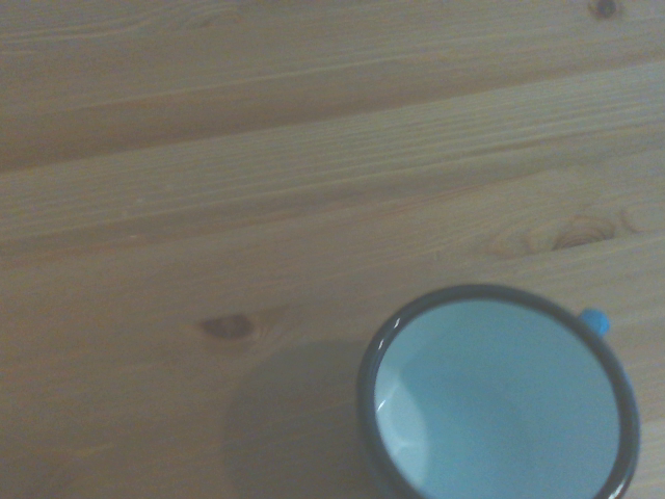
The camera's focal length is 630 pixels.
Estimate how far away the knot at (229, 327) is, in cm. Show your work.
Real size ≈ 2.1 cm
Opposite edges: (206, 332), (251, 323)
Apparent size = √((251 - 206)² + (332 - 323)²) = 46 px
Depth = focal length · real size / apparent size = 630 · 2.1 / 46 = 28.8 cm
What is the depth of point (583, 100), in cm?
35.9
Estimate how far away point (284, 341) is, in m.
0.293
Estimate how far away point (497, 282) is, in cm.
30.6
